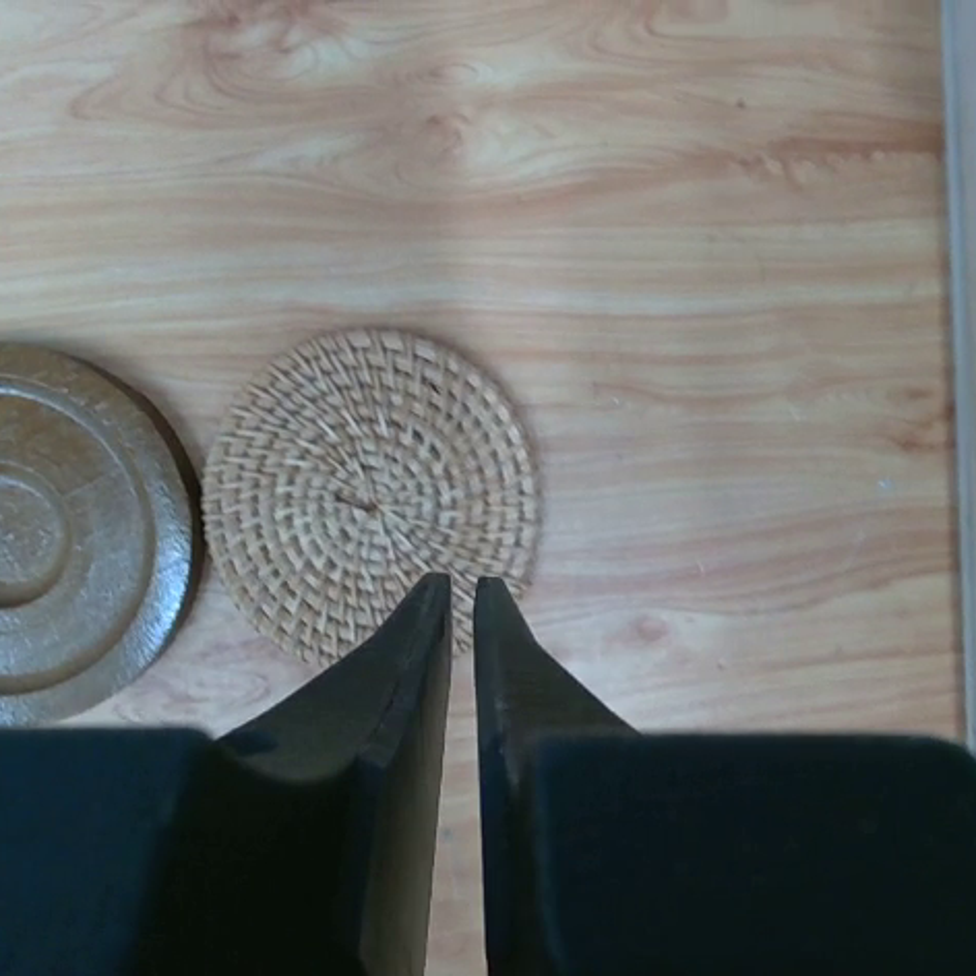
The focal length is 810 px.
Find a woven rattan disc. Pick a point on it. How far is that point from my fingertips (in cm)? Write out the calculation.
Where the fingertips would meet: pixel (461, 597), depth ≈ 14.9 cm
Woven rattan disc: pixel (371, 466), depth ≈ 23.5 cm
Ahead = object depth - fingertip depth = 23.5 - 14.9 = 8.6 cm
Right of the fingertips ≈ -3.0 cm
Down from the fingertips ≈ -2.7 cm
Straight-line distance = sqrt(ahead^2 + right^2 + down^2) = sqrt(8.6^2 + (-3.0)^2 + (-2.7)^2) = 9.5 cm
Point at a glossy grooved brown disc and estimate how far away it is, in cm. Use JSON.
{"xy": [17, 517], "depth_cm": 23.2}
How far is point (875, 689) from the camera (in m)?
0.245
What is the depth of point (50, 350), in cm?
22.3
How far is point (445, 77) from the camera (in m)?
0.230
